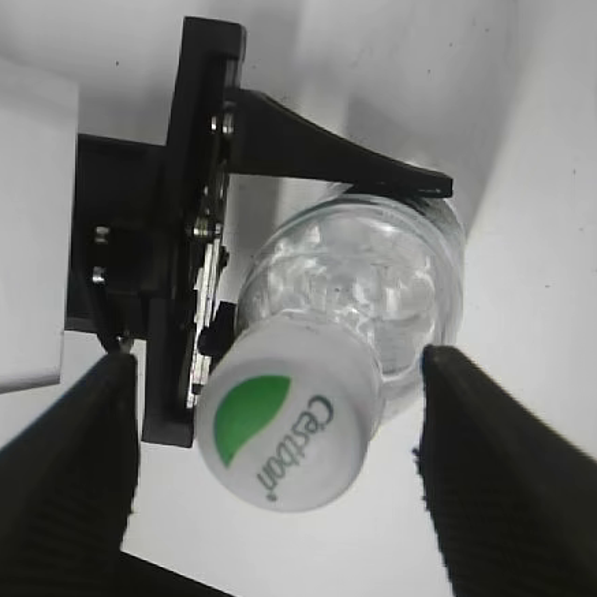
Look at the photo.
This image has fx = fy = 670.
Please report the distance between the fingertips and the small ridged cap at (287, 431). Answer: 0.8 cm.
